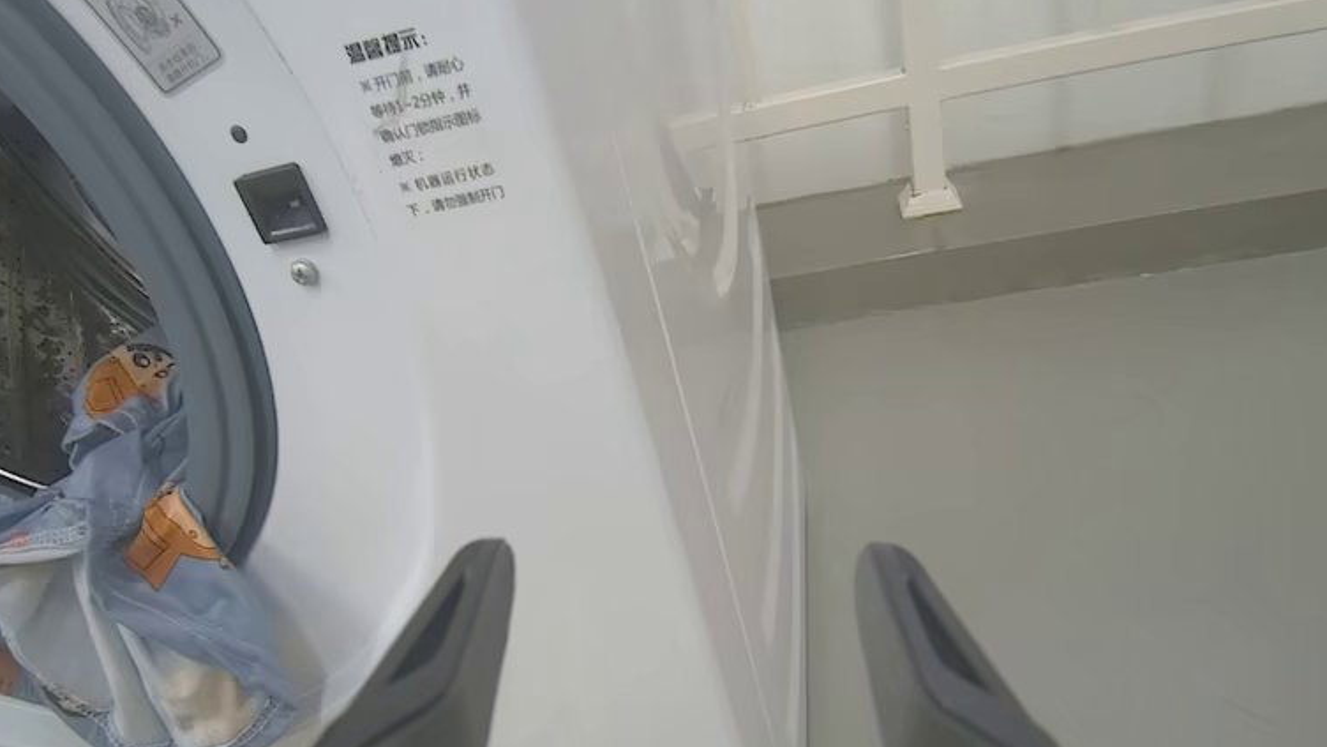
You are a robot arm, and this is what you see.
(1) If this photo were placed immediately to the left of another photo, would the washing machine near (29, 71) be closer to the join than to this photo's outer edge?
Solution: no
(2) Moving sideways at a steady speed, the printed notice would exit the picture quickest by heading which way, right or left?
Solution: left
